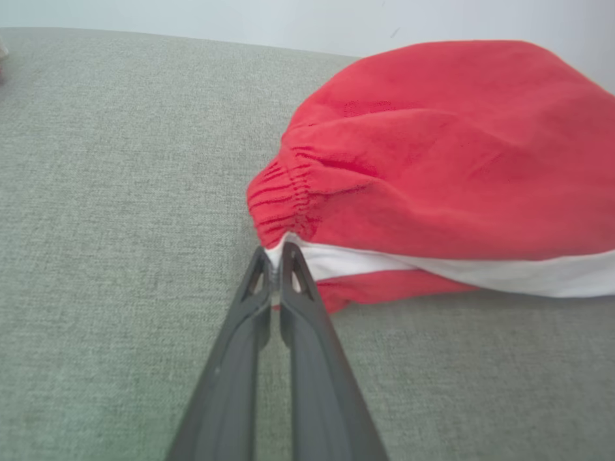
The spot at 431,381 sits 0.128 m from the camera.
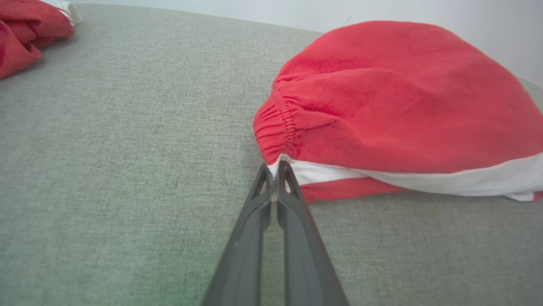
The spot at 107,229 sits 0.101 m from the camera.
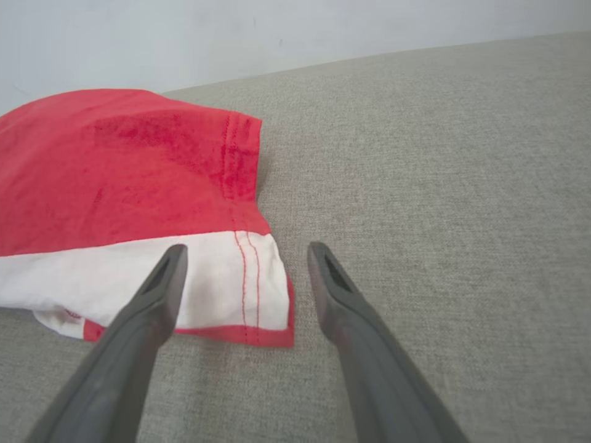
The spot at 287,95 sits 0.285 m from the camera.
